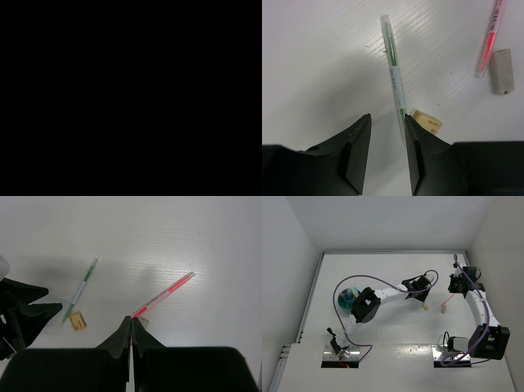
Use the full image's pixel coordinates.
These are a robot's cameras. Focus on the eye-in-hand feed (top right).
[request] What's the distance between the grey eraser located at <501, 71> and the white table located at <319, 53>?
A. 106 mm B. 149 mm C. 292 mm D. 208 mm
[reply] D
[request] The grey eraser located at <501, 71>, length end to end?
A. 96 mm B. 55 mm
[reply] B
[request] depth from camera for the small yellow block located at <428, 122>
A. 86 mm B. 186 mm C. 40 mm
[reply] B
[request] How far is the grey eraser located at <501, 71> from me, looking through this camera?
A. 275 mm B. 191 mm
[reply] B
